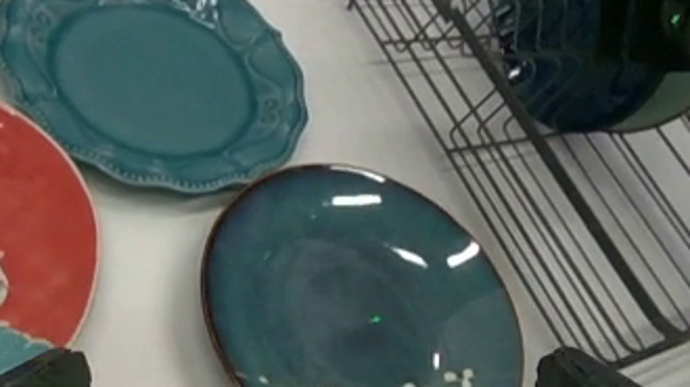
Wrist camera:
Query: If the arm reached for the image centre instead of the scalloped teal plate located at column 151, row 70, which way would it need to shift to reach the scalloped teal plate located at column 151, row 70, right or left?
Result: left
Query: To back away from the scalloped teal plate located at column 151, row 70, should the gripper move toward the right or left side of the image?
Result: right
